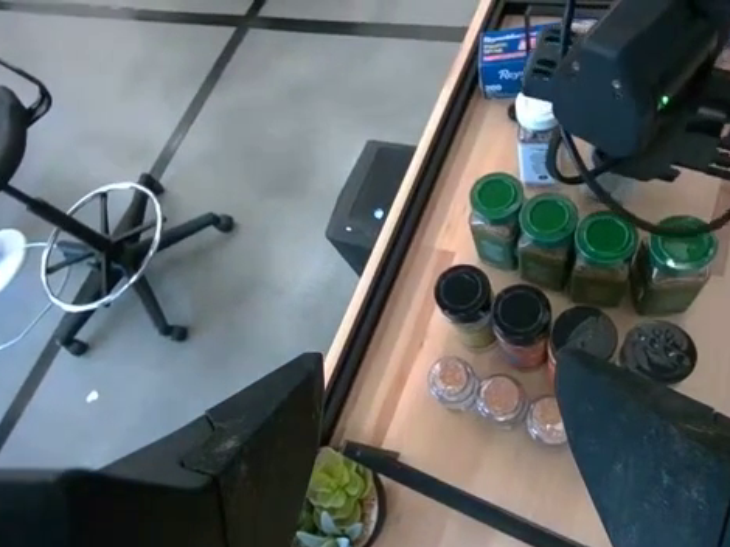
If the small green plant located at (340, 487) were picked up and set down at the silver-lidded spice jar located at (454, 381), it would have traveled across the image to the right.
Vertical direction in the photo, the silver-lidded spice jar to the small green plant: down.
